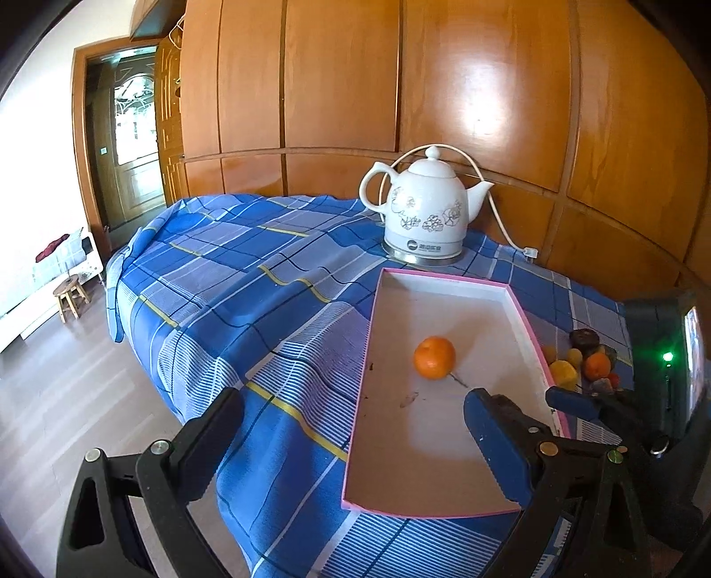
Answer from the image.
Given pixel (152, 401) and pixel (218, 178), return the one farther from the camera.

Pixel (218, 178).

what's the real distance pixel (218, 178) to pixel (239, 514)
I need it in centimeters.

119.5 centimeters.

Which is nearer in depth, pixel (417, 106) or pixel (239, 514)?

Pixel (239, 514).

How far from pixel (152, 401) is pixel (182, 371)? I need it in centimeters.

85.7 centimeters.

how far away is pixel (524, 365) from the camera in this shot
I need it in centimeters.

26.8 centimeters.

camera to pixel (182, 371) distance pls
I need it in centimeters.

26.9 centimeters.

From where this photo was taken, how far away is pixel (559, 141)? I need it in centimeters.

35.1 centimeters.

